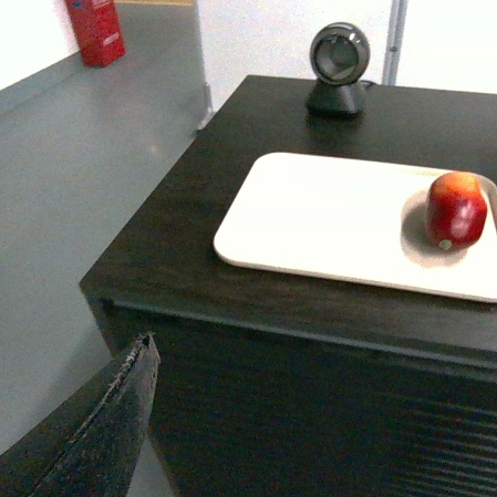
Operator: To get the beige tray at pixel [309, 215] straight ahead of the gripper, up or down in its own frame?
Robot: down
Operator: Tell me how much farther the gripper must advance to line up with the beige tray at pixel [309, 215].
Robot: 38.8 cm
